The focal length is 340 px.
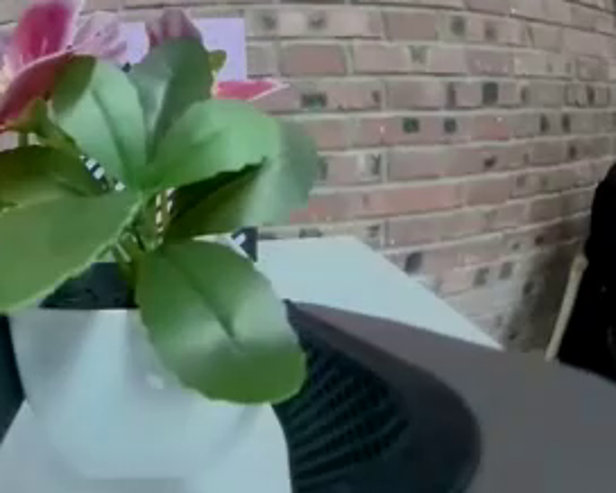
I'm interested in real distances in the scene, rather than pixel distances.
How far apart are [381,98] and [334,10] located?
6.35 inches

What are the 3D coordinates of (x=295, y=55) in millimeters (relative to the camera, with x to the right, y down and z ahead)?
(-1, -283, 486)

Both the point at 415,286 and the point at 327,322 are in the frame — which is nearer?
the point at 327,322

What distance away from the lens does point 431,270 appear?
72.3cm

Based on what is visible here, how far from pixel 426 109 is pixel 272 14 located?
12.22 inches

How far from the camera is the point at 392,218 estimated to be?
2.122ft

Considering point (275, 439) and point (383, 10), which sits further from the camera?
point (383, 10)

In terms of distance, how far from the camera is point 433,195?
2.177ft

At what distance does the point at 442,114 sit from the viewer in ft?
2.02

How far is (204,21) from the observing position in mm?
351

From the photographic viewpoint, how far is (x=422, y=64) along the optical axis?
57.0 cm

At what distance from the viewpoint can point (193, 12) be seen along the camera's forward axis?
407 millimetres

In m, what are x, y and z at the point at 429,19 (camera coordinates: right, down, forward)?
(0.241, -0.363, 0.548)

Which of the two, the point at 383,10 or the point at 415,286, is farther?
the point at 383,10

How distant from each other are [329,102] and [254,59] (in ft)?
0.45

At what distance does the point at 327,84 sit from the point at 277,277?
299mm

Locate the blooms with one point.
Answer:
(28, 64)

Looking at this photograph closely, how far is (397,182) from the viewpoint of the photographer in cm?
62.5
